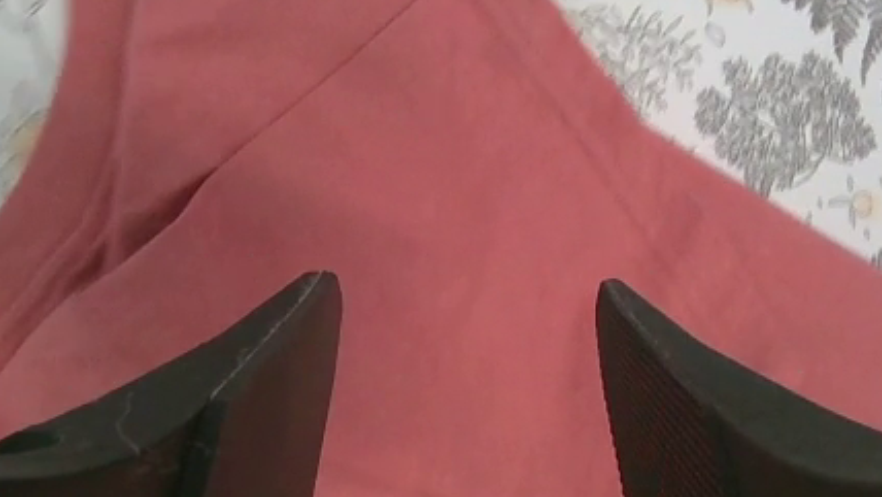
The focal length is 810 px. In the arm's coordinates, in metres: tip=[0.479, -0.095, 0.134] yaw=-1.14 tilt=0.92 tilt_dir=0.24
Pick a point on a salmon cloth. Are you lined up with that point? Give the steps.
Salmon cloth: at (275, 110)
Spot straight below the gripper: (380, 263)
Gap right in the image ~ -0.033 m
Gap up in the image ~ 0.048 m
Image right, in the arm's axes = (cos(yaw), sin(yaw)) = (cos(-1.14), sin(-1.14)) = (0.418, -0.909)
Image up, in the arm's axes = (-sin(yaw), cos(yaw)) = (0.909, 0.418)
Move = gap right * image right + gap up * image up = -0.033 * (0.418, -0.909) + 0.048 * (0.909, 0.418) = (0.030, 0.050) m
New position = tip + move = (0.479, -0.095) + (0.030, 0.050) = (0.509, -0.045) m
Distance to move = sqrt(0.030**2 + 0.050**2) = 0.058 m
Lined up (within 0.02 m)? 0.058 >= 0.02, so no
